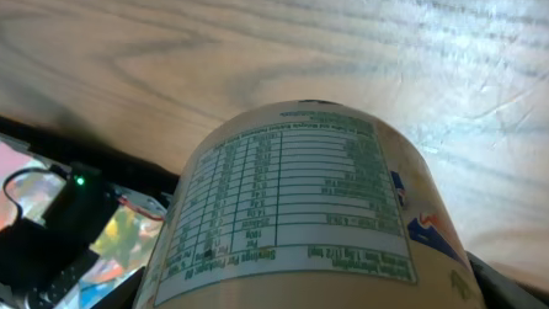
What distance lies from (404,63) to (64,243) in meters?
0.383

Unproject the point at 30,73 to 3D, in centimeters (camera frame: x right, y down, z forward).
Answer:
(-20.3, -6.8, 33.9)

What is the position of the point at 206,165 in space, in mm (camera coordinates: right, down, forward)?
(-14, 2, 84)

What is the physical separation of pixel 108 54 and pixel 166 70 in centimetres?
4.3

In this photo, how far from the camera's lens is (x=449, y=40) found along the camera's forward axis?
129 mm

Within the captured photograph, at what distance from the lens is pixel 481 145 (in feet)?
0.544

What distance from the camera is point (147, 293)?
0.068m

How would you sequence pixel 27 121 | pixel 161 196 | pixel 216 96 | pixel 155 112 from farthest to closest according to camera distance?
pixel 27 121, pixel 161 196, pixel 155 112, pixel 216 96

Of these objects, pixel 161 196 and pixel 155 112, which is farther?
pixel 161 196

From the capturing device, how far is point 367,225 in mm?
62

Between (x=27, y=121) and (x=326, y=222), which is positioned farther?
(x=27, y=121)

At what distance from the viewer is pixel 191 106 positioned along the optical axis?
25.8cm

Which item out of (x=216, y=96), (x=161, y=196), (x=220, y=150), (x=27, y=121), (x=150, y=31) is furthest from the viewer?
(x=27, y=121)

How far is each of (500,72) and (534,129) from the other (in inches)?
1.27

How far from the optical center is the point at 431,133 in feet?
0.571

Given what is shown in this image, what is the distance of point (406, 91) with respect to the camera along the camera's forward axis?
6.25 inches

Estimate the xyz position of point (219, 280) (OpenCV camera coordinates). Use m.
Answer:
(-0.008, 0.018, 0.058)

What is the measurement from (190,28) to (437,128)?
121mm

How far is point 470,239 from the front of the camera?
0.243 metres

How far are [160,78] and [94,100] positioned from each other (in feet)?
0.366

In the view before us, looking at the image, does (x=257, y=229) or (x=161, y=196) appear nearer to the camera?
(x=257, y=229)

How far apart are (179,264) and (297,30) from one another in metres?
0.116

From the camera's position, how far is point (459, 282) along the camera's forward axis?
63mm
